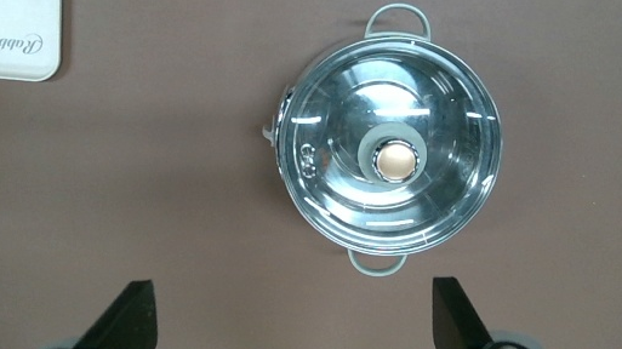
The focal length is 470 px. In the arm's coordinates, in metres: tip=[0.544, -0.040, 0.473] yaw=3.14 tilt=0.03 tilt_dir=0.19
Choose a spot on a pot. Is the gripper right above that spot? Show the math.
Pot: at (383, 135)
Going straight down, the gripper lands at: (323, 125)
Gap right in the picture ≈ 0.063 m
Gap up in the picture ≈ 0.001 m
Picture right, in the arm's axes = (cos(yaw), sin(yaw)) = (cos(3.14), sin(3.14)) = (-1.000, 0.002)
Picture up, in the arm's axes = (-sin(yaw), cos(yaw)) = (-0.002, -1.000)
Move = gap right * picture right + gap up * picture up = 0.063 * (-1.000, 0.002) + 0.001 * (-0.002, -1.000) = (-0.063, -0.001) m
New position = tip + move = (0.544, -0.040) + (-0.063, -0.001) = (0.481, -0.041) m
Length of the move = sqrt((-0.063)^2 + (-0.001)^2) = 0.063 m
Lined up (within 0.02 m)? 0.063 >= 0.02, so no
